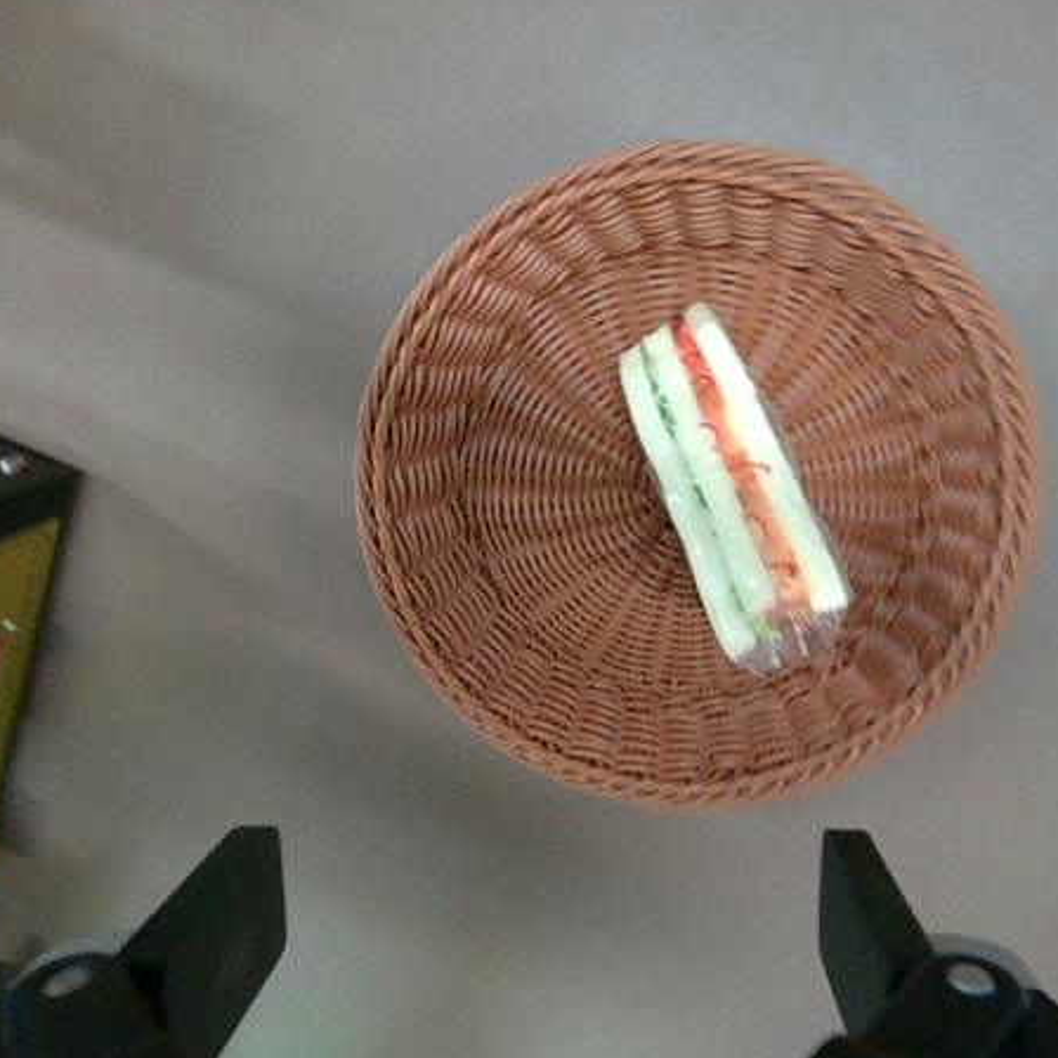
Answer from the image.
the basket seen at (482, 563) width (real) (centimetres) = 29
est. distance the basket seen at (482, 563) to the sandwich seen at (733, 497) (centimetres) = 16
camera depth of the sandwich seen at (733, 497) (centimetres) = 35
